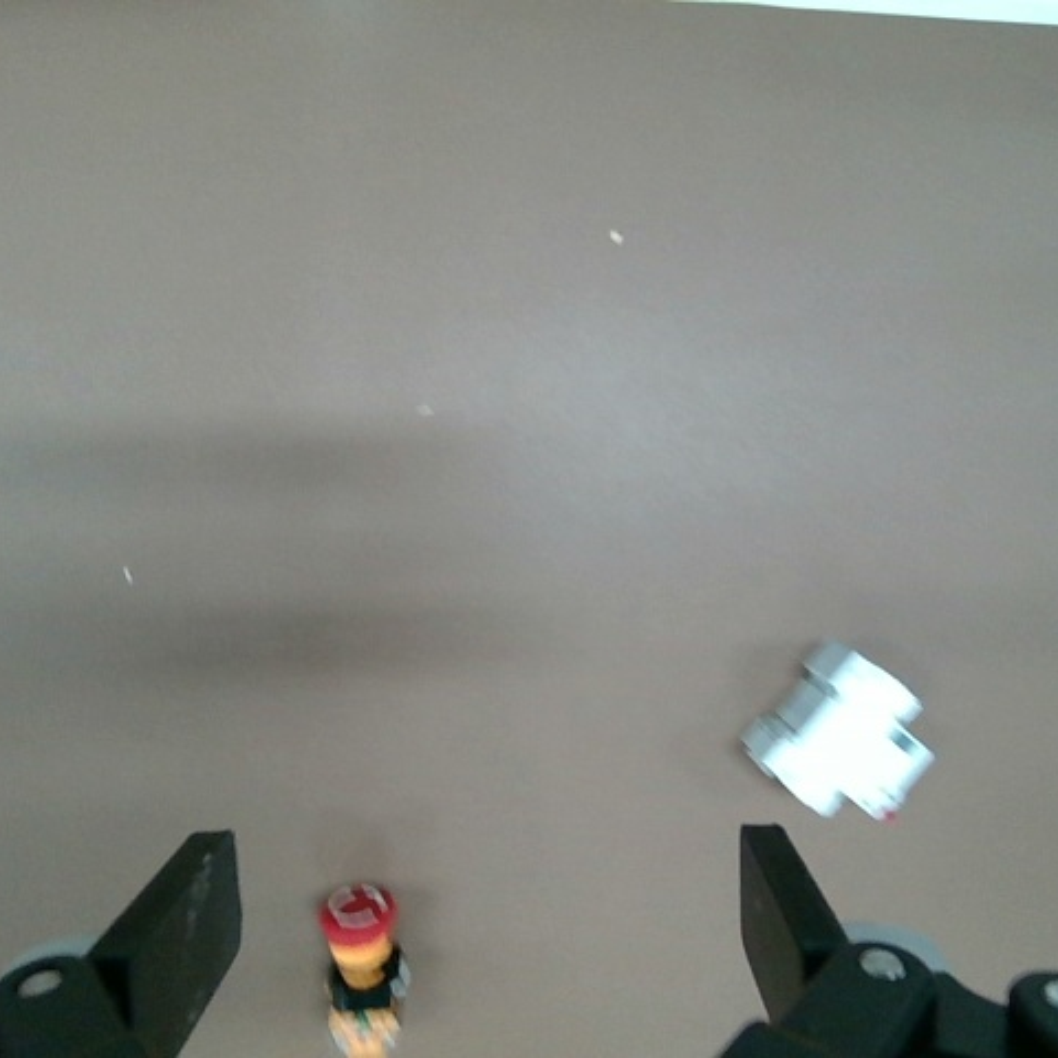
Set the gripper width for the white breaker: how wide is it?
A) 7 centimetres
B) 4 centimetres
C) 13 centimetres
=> A) 7 centimetres
